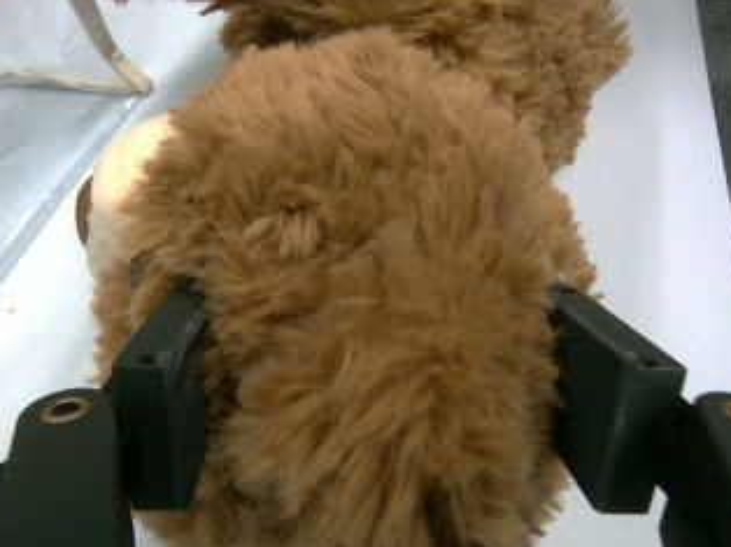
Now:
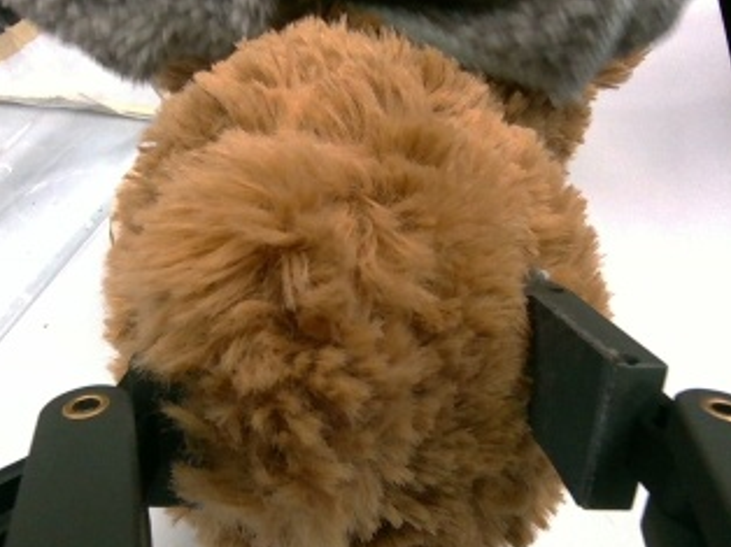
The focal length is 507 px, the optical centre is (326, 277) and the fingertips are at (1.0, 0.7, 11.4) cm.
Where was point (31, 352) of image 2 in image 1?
[0, 336]
